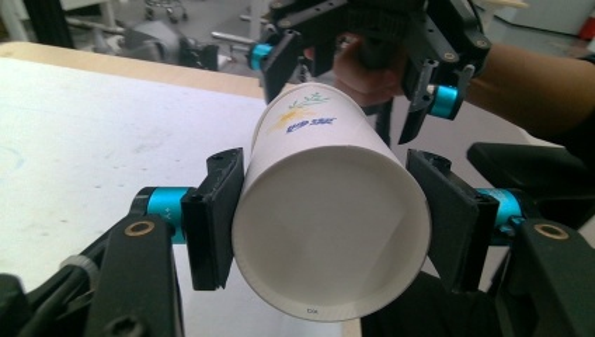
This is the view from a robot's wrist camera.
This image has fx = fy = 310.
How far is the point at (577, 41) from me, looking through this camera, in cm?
411.2

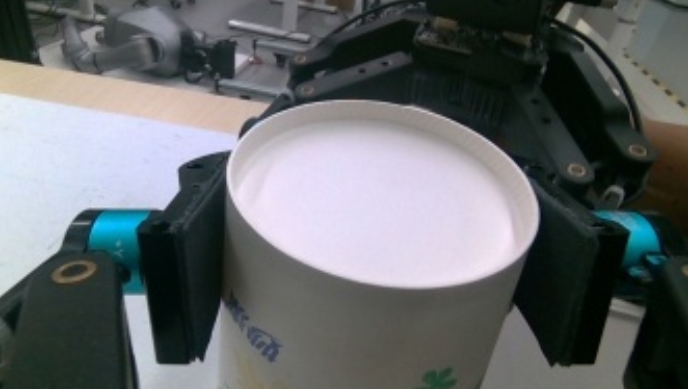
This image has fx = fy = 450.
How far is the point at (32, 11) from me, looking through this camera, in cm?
232.2

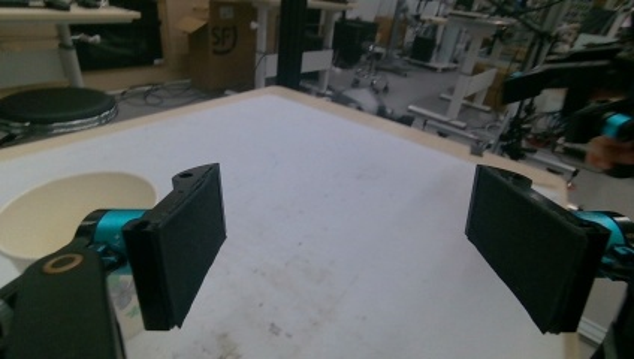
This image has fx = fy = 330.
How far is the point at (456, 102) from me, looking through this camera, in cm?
254.4

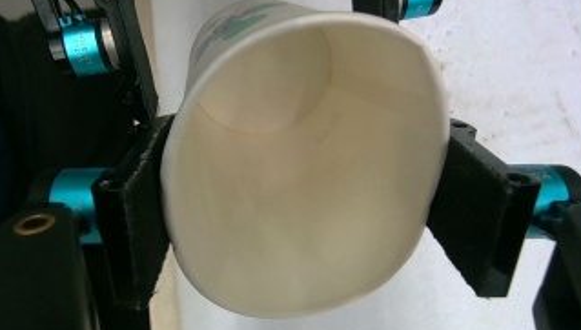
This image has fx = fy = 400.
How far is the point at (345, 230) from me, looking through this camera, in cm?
11.8

